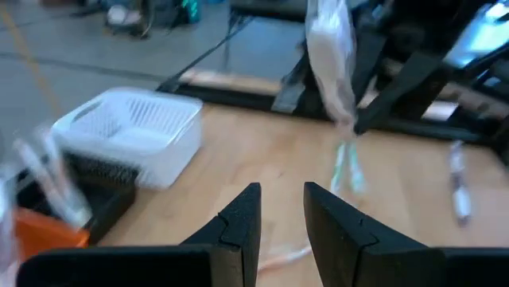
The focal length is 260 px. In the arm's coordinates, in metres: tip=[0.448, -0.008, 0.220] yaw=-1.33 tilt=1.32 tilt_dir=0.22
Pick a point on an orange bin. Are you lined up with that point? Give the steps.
Orange bin: at (44, 233)
Spot straight below the gripper: below the picture
Error right in the picture ~ -0.233 m
Error up in the picture ~ 0.095 m
Picture right, in the arm's axes = (cos(yaw), sin(yaw)) = (cos(-1.33), sin(-1.33)) = (0.238, -0.971)
Picture up, in the arm's axes = (-sin(yaw), cos(yaw)) = (0.971, 0.238)
Move = error right * picture right + error up * picture up = -0.233 * (0.238, -0.971) + 0.095 * (0.971, 0.238) = (0.037, 0.249) m
Target = tip + move = (0.448, -0.008) + (0.037, 0.249) = (0.485, 0.241) m
Length of the move = sqrt(0.037**2 + 0.249**2) = 0.252 m
Lined up (within 0.02 m)? 0.252 >= 0.02, so no
